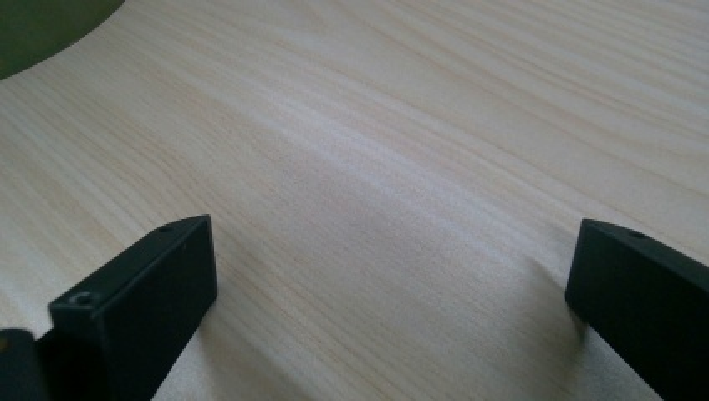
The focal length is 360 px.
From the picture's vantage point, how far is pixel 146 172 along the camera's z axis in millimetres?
116

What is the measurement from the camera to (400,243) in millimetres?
106

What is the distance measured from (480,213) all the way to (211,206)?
8.2 centimetres

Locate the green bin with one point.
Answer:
(32, 25)

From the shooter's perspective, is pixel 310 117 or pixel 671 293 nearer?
pixel 671 293

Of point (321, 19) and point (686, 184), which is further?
point (321, 19)

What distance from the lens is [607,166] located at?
0.117m

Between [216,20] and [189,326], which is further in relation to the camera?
[216,20]

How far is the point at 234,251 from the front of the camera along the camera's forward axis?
0.105m

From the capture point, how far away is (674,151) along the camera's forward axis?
0.119 m

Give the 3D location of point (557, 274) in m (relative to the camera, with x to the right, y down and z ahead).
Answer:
(0.057, 0.021, 0.101)

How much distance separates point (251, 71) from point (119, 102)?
0.048m

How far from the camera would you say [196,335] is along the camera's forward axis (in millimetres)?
95

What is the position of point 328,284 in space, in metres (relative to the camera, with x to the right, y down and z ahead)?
(-0.007, 0.023, 0.100)

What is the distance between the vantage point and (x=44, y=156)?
0.391ft

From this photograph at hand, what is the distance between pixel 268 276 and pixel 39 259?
0.219 feet

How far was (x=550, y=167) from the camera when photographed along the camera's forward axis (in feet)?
0.382
